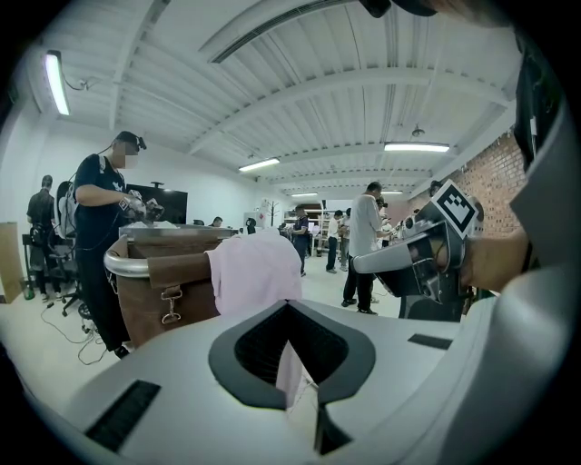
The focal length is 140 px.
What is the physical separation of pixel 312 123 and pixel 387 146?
133.7 cm

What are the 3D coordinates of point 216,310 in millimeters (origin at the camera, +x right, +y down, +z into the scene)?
(-125, 140, 203)

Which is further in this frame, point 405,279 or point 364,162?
point 364,162

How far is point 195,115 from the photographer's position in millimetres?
1667

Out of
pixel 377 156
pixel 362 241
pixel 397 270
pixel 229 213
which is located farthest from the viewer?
pixel 229 213

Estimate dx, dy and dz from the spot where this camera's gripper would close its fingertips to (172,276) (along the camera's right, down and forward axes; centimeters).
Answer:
(-16.0, 0.9, 3.5)

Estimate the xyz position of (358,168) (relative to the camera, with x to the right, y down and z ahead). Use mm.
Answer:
(2144, -1887, 3756)

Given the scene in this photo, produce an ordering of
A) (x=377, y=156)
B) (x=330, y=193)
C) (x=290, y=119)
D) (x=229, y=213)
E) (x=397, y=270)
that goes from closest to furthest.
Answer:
1. (x=397, y=270)
2. (x=290, y=119)
3. (x=377, y=156)
4. (x=229, y=213)
5. (x=330, y=193)

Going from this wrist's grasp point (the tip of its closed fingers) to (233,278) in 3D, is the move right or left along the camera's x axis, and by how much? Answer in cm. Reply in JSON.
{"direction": "left", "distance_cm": 9.3}

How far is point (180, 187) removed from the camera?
263.2cm

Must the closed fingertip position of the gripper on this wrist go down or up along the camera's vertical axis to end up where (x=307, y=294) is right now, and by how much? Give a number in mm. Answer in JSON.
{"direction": "down", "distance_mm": 1039}

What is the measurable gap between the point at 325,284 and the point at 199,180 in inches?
151.39

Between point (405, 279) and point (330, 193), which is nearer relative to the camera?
point (405, 279)

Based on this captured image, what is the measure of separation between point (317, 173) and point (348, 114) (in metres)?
2.755

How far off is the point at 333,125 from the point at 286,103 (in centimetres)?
106.1

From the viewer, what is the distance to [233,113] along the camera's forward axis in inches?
71.08

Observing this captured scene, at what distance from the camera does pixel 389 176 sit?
3.552 m

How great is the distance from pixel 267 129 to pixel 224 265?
2.898m

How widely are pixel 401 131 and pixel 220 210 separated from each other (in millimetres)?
4642

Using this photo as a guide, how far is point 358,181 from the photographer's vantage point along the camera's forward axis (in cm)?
460.8

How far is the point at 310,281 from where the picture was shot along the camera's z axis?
271.4 centimetres

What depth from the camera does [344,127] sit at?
6.769 ft

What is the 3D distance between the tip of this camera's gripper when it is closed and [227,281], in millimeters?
135

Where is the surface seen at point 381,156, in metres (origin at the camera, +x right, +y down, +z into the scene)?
(2.346, -1.840, 2.824)

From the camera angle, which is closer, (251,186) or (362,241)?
(362,241)

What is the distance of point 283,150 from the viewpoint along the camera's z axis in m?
3.073

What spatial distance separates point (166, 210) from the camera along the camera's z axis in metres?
2.120
